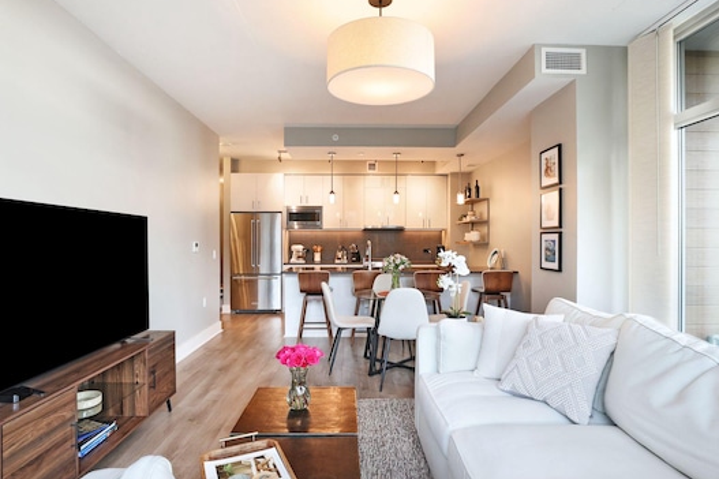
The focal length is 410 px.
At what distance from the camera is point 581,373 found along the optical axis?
1845mm

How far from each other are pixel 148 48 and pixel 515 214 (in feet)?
15.6

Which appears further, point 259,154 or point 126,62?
point 259,154

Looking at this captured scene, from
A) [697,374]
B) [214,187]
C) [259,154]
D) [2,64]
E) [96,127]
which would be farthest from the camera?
[259,154]

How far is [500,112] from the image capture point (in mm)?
4085

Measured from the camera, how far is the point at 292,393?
6.45 feet

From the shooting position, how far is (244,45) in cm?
318

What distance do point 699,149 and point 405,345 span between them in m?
3.39

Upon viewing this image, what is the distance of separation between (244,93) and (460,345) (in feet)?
10.7

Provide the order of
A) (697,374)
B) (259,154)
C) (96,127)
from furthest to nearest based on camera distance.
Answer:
(259,154)
(96,127)
(697,374)

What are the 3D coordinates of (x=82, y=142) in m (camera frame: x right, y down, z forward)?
(-1.91, -0.66, 2.83)

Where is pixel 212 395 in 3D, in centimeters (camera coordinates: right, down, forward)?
(-122, 129, 334)

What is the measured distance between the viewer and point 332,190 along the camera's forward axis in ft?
24.5

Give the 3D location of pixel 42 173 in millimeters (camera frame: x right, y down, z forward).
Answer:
(-1911, -392, 2471)

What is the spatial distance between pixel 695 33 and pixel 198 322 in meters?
5.40

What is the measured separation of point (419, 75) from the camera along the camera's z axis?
89.6 inches

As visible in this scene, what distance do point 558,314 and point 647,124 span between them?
1.63 m

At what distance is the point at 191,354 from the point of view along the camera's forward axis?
15.1ft

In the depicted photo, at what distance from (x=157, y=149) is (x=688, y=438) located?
426 centimetres

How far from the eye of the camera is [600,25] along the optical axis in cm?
294

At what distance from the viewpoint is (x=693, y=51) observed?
2.89m

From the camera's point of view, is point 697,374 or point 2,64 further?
point 2,64

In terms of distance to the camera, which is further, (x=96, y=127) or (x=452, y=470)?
(x=96, y=127)
